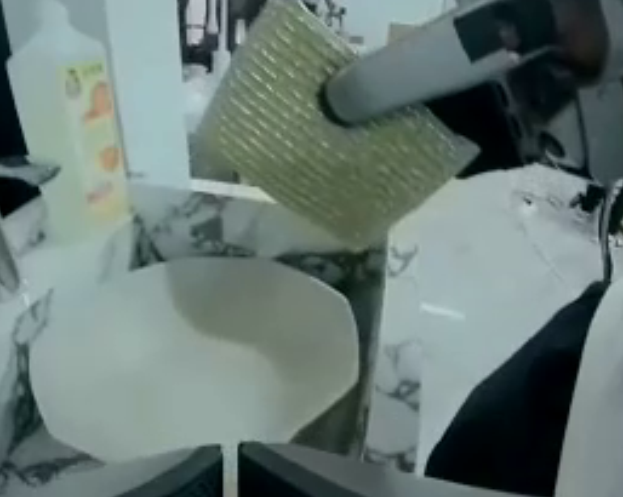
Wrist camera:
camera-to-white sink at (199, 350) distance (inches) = 16.4
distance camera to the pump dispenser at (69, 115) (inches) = 12.1
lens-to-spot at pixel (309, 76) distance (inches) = 6.3
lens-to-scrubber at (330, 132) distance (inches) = 6.8
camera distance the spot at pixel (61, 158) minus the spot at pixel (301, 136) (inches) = 6.0
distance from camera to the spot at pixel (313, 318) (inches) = 15.6
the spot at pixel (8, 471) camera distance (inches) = 10.0
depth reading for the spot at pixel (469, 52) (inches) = 5.5
